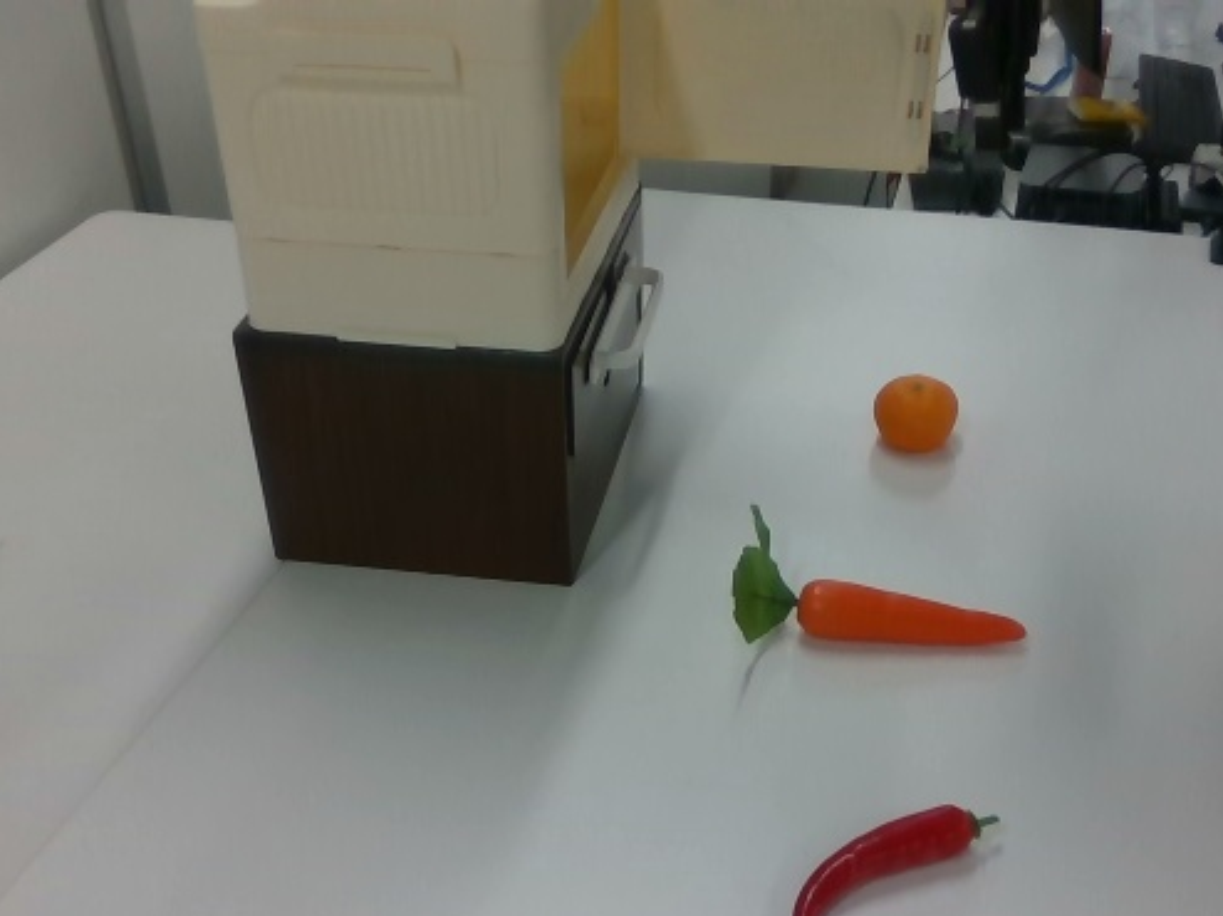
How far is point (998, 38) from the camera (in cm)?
103.1
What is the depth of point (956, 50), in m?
1.011
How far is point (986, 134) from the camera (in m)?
1.066
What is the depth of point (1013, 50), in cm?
103.3
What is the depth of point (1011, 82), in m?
1.089
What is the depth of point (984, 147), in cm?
107.8
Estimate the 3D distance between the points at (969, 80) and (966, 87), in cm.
0.7
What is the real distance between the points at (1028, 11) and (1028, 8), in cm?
0.3
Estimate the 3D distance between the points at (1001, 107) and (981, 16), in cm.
7.4
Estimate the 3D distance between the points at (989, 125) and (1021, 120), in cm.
5.7
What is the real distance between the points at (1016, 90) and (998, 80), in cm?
5.8
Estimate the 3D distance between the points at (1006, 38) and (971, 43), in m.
0.042
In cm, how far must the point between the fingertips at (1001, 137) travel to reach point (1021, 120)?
2.3
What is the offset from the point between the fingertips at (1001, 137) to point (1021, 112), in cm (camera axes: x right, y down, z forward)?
1.6, -1.9, 0.4
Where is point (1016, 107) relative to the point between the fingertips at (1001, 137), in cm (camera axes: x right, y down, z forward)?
1.2, -2.3, 0.4
